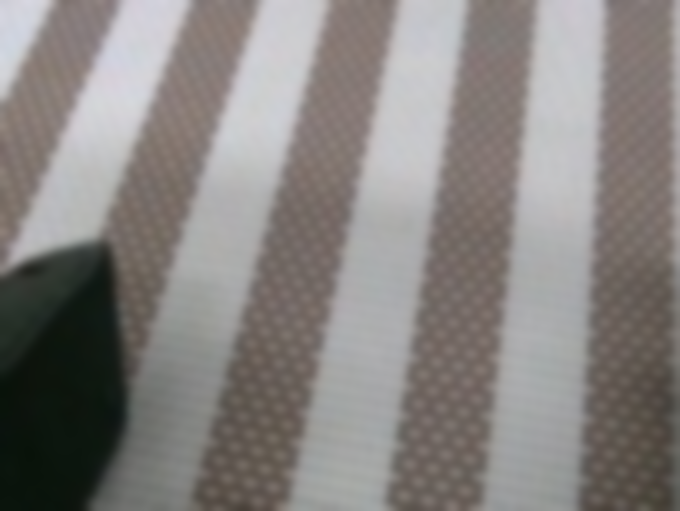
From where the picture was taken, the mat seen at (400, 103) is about 12.7 cm away.
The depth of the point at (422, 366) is 10.6 cm.
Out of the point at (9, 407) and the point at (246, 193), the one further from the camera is the point at (246, 193).
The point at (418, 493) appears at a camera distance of 9.8 cm.
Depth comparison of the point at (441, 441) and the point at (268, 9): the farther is the point at (268, 9).
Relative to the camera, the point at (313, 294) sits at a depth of 11.1 cm.
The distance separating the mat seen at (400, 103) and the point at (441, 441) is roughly 5.3 cm.
